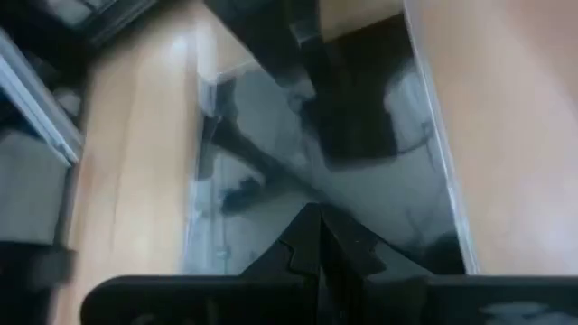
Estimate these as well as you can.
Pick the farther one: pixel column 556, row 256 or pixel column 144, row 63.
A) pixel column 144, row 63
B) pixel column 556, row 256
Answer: A)
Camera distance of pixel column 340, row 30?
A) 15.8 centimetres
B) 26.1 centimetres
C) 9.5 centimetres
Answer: A)
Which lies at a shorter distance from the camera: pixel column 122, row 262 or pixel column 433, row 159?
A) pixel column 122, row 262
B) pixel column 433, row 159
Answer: B)
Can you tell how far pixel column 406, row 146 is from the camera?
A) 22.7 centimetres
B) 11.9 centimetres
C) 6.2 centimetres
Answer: B)
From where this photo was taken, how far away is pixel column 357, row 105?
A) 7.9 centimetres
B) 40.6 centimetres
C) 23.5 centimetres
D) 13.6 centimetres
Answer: D)
